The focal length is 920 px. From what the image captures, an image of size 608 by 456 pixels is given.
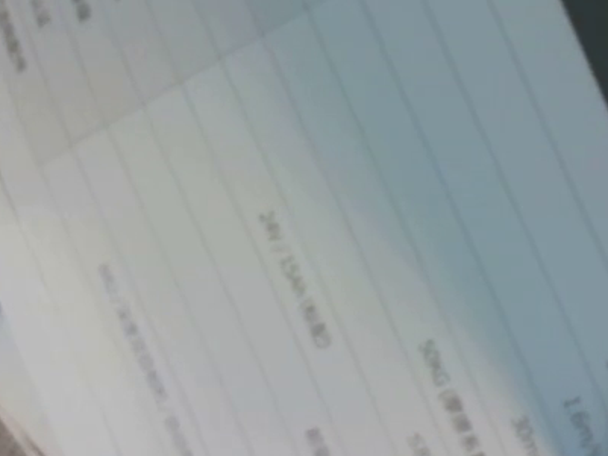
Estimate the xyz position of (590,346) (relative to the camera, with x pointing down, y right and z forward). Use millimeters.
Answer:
(15, 36, 115)

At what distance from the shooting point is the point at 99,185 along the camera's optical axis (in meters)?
0.132

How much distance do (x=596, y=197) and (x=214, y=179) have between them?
1.96 inches

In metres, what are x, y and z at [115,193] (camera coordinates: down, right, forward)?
(-0.005, -0.027, 0.131)

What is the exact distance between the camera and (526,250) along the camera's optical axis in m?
0.115

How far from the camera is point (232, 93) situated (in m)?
0.123

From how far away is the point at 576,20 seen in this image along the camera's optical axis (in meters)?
0.111

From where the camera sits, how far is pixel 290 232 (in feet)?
0.405

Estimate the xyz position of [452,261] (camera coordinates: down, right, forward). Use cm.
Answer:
(0.4, 1.9, 11.8)

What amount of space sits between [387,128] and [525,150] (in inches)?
0.69

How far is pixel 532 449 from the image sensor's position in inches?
4.65

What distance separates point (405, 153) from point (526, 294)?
0.024 metres

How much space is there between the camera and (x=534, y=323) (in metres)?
0.116

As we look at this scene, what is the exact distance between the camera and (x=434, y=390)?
0.121 meters

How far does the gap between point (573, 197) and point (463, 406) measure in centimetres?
3.1

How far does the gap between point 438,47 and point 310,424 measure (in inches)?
2.10

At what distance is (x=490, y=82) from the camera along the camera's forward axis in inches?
4.50
